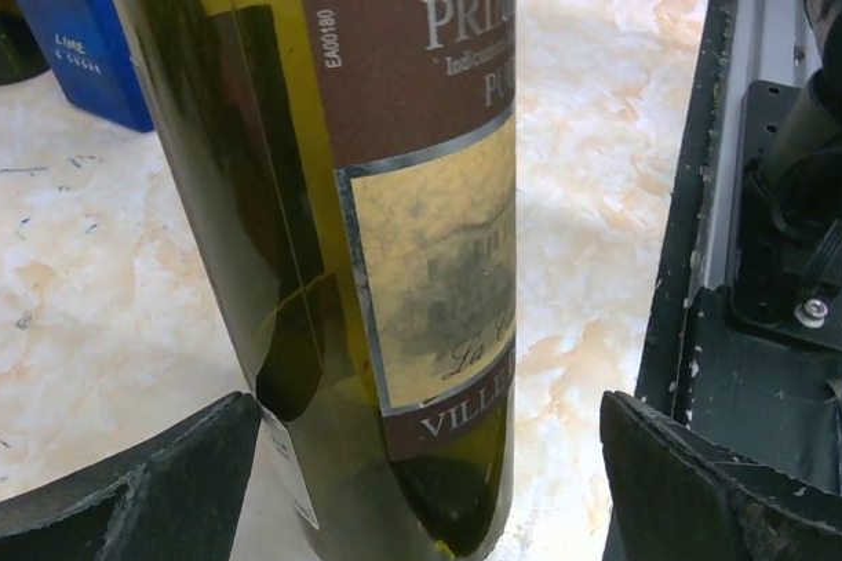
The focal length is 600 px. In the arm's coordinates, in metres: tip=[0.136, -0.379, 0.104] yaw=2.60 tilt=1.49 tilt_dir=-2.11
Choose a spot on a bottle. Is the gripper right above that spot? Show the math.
Bottle: at (332, 102)
Spot straight below the gripper: (425, 408)
Offset right in the image ≈ -0.016 m
Offset up in the image ≈ 0.011 m
Image right, in the arm's axes = (cos(yaw), sin(yaw)) = (cos(2.60), sin(2.60)) = (-0.857, 0.516)
Image up, in the arm's axes = (-sin(yaw), cos(yaw)) = (-0.516, -0.857)
Move = offset right · image right + offset up · image up = -0.016 · (-0.857, 0.516) + 0.011 · (-0.516, -0.857) = (0.008, -0.018) m
New position = tip + move = (0.136, -0.379) + (0.008, -0.018) = (0.144, -0.397) m
Distance to move = √(0.008² + (-0.018)²) = 0.01970 m
Lined up (within 0.02 m)? 0.01970 < 0.02, so yes
